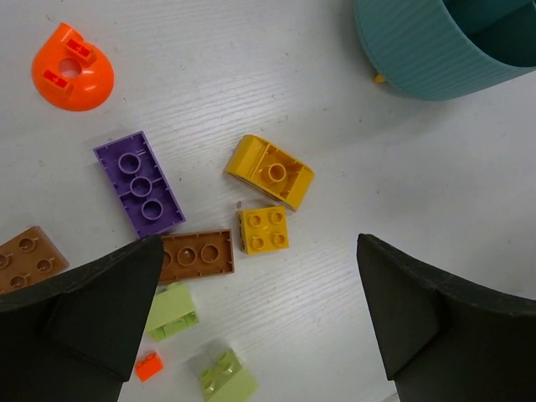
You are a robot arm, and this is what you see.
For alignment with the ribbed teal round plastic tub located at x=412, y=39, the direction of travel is right.
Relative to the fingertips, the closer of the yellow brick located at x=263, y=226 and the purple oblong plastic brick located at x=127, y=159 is the yellow brick.
